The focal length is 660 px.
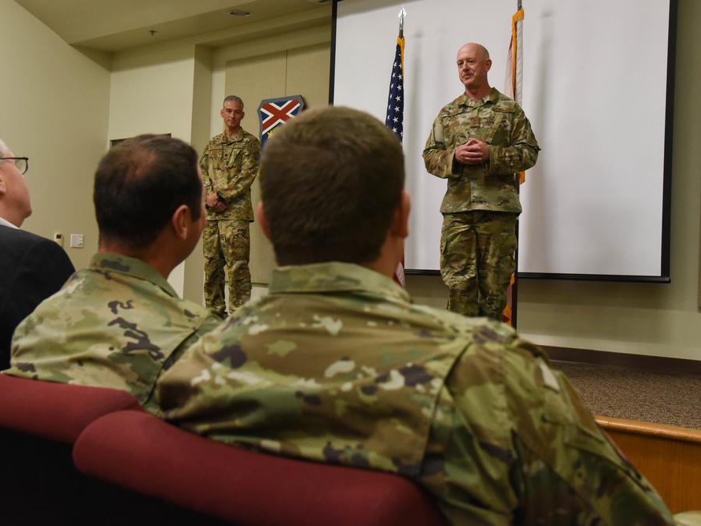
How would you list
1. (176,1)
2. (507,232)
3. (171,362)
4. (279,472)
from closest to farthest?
(279,472) < (171,362) < (507,232) < (176,1)

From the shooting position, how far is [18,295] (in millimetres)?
1247

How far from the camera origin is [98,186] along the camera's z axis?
3.57 feet

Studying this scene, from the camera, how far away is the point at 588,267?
3.77 metres

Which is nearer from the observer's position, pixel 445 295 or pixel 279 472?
pixel 279 472

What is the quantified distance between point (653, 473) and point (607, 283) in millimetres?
2463

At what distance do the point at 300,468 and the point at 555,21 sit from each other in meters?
3.89

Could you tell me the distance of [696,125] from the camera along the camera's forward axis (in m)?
3.58

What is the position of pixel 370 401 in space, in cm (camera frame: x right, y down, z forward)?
(2, 12, 58)

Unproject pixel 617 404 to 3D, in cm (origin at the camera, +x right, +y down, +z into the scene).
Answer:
(107, 56, 265)

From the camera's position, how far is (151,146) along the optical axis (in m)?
1.10

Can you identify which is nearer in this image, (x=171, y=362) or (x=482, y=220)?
(x=171, y=362)

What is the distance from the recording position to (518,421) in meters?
0.57

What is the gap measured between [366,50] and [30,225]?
3.41m

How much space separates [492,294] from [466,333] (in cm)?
290

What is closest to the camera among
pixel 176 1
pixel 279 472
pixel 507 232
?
pixel 279 472

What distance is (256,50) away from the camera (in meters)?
5.63

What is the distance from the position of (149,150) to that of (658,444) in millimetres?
1286

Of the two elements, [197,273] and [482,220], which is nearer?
[482,220]

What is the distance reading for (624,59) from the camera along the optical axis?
363 centimetres

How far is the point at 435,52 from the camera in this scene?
4.33 m

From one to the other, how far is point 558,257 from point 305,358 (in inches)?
137

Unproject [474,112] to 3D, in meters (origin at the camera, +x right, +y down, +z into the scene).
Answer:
(0.65, -0.79, 3.48)
